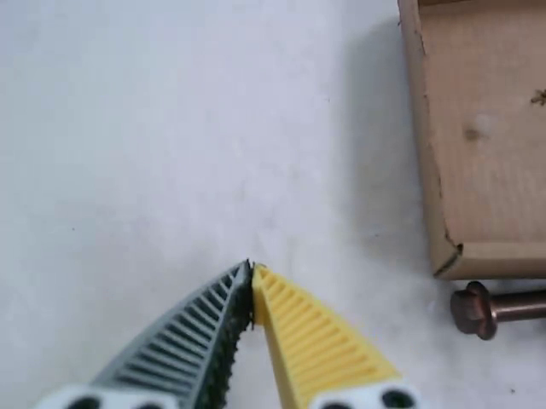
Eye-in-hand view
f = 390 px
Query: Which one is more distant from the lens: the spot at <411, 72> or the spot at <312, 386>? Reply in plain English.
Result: That's the spot at <411, 72>.
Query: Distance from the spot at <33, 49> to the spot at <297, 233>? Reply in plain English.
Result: ~0.176 metres
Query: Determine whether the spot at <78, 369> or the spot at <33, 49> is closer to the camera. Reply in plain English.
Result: The spot at <78, 369>, by the look of it.
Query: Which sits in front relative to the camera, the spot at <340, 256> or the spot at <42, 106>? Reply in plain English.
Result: That would be the spot at <340, 256>.
